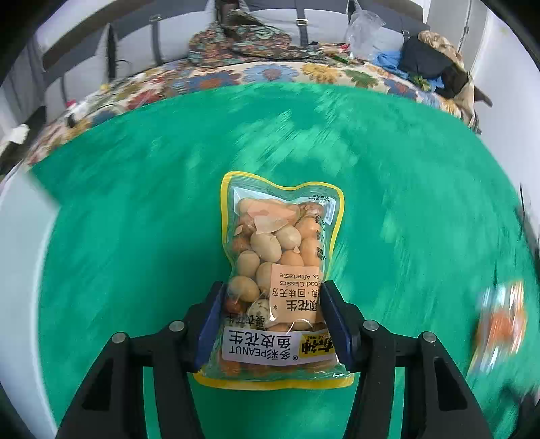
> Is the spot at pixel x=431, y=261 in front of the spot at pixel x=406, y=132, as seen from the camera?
yep
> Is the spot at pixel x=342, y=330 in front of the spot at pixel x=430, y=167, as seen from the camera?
yep
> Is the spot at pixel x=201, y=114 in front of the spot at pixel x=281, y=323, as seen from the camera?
nope
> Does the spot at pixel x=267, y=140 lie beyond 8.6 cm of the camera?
yep
